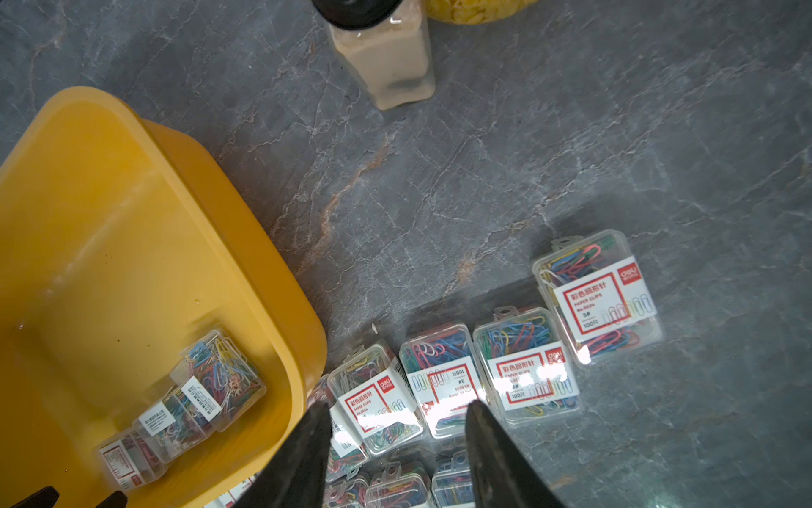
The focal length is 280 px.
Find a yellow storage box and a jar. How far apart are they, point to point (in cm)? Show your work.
Yellow storage box: pixel (139, 256), depth ≈ 25.8 cm
Jar: pixel (379, 30), depth ≈ 11.5 cm
Offset across the image ≈ 24.3 cm
Depth offset = 25.8 − 11.5 = 14.3 cm
Total distance = √(offset across the image² + depth offset²) = √(24.3² + 14.3²) = 28.2 cm
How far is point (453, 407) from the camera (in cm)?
19.8
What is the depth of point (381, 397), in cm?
20.9
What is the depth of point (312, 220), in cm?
22.7
